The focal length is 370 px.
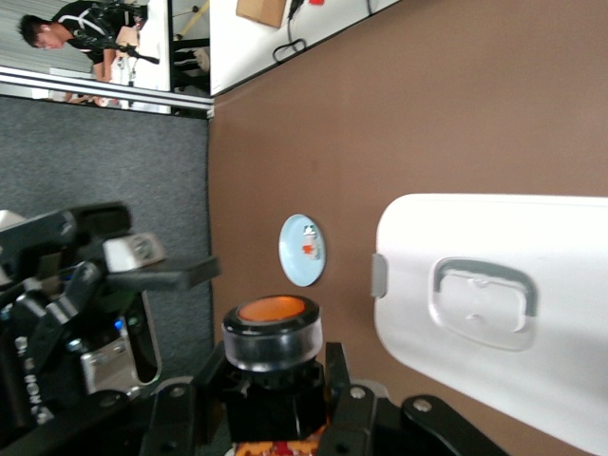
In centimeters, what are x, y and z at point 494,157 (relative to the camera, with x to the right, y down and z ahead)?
(28.1, -10.8, 54.6)

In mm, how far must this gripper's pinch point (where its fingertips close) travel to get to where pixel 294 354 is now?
45

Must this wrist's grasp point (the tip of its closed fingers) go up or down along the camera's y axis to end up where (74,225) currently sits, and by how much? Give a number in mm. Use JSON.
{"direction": "up", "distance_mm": 62}

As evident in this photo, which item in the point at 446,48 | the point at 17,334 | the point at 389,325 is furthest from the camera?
the point at 446,48

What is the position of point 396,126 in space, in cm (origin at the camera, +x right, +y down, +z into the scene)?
(17.1, -19.4, 69.4)

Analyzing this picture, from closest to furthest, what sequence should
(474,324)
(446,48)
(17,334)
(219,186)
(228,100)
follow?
(17,334)
(474,324)
(446,48)
(228,100)
(219,186)

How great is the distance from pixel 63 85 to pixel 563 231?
1.365 metres

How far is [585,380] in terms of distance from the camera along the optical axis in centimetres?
34.0

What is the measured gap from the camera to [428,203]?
1.547 feet

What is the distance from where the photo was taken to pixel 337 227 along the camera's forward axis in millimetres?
845

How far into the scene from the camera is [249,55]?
3.742 ft

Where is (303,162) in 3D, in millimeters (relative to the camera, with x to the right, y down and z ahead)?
(-7, -170, 940)

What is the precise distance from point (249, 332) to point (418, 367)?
17.09 inches

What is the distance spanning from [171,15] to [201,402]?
2323mm

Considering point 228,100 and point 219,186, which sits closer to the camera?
point 228,100

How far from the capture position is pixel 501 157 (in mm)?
538

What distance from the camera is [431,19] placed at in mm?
621

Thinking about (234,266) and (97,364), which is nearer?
(97,364)

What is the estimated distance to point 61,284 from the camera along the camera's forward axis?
224 millimetres

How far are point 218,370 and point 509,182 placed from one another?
1.733 feet

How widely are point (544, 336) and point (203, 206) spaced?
4.249ft

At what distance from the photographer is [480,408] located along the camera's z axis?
0.582 metres

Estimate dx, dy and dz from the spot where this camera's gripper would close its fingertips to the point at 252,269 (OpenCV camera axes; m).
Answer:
(-0.165, 0.069, 1.035)

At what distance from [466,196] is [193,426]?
0.410 m

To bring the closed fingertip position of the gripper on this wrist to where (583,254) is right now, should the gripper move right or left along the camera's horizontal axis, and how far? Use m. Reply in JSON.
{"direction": "right", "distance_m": 0.268}

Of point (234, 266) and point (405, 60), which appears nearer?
point (405, 60)

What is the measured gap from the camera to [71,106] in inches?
47.81
